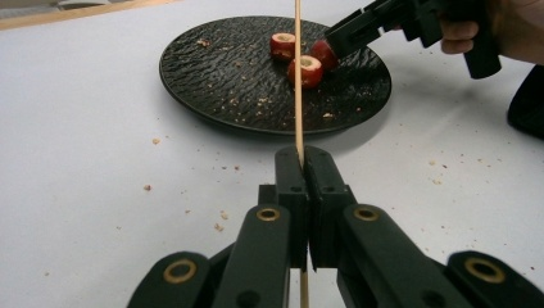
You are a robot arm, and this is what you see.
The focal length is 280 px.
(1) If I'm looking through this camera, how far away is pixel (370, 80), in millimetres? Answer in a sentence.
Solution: Pixel (370, 80) lies at roughly 256 millimetres from the camera.
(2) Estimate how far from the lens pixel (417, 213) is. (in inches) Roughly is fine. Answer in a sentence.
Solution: Looking through the camera, pixel (417, 213) is about 7 inches away.
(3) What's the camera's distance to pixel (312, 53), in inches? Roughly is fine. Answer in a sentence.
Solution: The distance from the camera to pixel (312, 53) is 10 inches.
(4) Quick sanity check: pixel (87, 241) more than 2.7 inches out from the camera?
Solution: yes
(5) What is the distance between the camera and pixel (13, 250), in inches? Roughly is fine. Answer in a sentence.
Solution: From where the picture was taken, pixel (13, 250) is about 6 inches away.
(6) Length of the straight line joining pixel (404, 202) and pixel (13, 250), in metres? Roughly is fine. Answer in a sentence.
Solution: The distance of pixel (404, 202) from pixel (13, 250) is about 0.23 metres.
